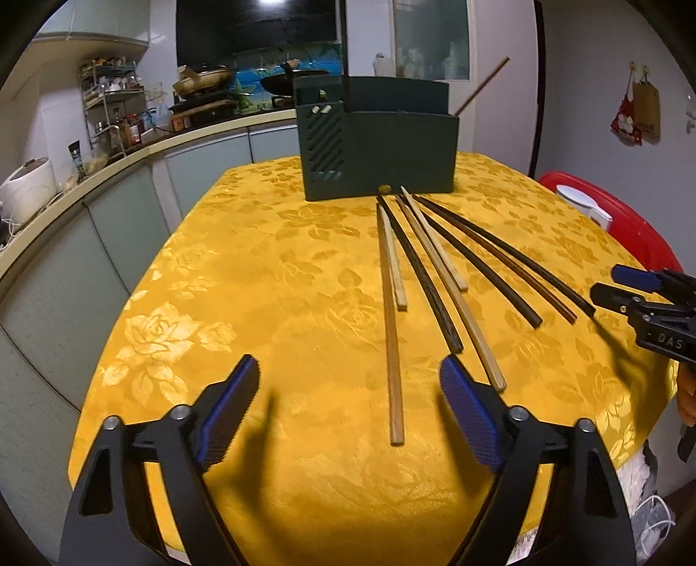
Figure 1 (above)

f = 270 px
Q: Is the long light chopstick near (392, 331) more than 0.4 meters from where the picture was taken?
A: no
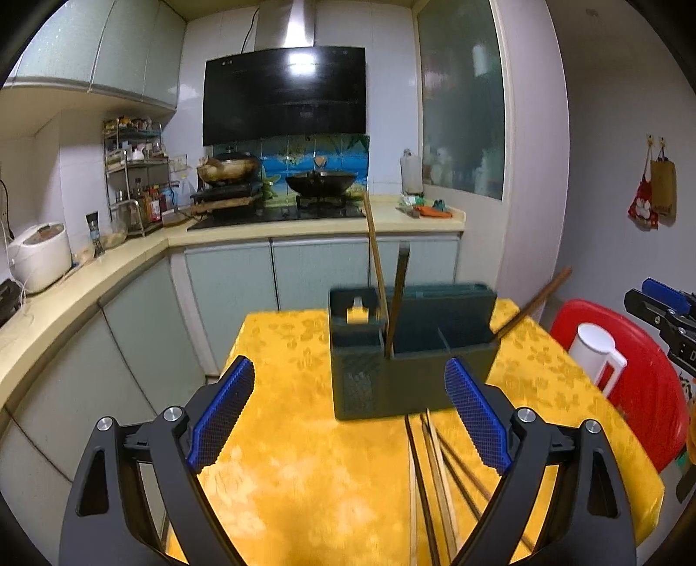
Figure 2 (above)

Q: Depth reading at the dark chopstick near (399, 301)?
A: about 0.216 meters
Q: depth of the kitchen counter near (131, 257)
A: about 0.663 meters
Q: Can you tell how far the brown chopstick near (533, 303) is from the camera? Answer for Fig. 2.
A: about 0.265 meters
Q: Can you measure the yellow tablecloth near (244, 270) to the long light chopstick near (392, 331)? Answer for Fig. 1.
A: about 0.140 meters
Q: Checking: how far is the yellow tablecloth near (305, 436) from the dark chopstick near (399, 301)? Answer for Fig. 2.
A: about 0.222 meters
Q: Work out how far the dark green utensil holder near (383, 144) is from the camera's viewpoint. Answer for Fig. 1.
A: about 0.294 meters
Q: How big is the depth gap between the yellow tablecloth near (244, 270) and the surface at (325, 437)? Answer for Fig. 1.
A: about 0.109 meters
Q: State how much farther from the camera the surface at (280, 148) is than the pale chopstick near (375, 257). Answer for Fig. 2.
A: about 1.002 meters
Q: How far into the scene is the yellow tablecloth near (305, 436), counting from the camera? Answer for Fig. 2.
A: about 0.306 meters
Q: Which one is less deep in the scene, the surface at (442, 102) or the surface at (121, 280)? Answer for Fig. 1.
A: the surface at (442, 102)
